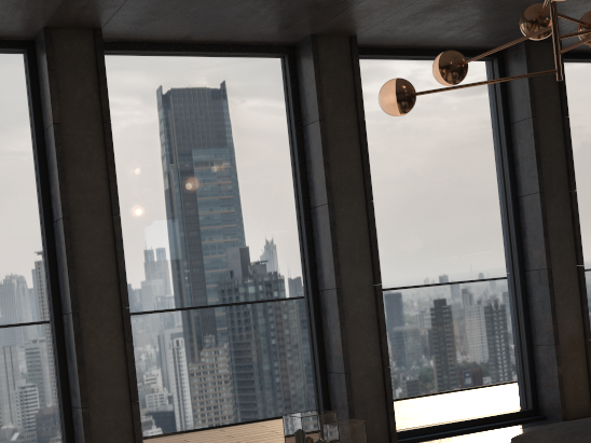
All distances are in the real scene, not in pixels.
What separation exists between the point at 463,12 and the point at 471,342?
2.52 m

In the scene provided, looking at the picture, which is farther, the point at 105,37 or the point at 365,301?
the point at 365,301

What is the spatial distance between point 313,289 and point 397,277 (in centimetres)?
76

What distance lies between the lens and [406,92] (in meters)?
4.89

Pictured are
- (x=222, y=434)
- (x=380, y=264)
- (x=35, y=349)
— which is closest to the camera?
(x=35, y=349)

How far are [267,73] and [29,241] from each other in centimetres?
216

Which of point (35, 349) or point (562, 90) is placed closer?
point (35, 349)

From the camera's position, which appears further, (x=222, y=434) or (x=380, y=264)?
(x=380, y=264)

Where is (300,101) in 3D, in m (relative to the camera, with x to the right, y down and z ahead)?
(0.03, -0.87, 7.08)

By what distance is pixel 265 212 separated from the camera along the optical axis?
22.6 feet

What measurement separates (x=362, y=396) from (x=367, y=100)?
2251 mm

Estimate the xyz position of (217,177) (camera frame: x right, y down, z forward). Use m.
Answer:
(-0.55, -0.31, 6.76)

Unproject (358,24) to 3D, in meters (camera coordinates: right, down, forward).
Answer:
(0.43, -1.35, 6.81)

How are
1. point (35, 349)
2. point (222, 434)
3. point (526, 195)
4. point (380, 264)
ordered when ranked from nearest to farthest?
point (35, 349) → point (222, 434) → point (380, 264) → point (526, 195)

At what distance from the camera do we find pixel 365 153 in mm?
6997

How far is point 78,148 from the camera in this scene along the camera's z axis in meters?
6.03

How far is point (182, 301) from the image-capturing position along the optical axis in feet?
21.4

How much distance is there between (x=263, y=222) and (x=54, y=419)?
6.70 feet

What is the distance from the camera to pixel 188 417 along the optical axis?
253 inches

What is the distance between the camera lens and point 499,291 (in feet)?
25.6

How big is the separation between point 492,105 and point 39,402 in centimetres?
434

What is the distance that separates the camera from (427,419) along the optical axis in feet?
24.0

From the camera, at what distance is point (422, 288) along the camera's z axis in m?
7.45
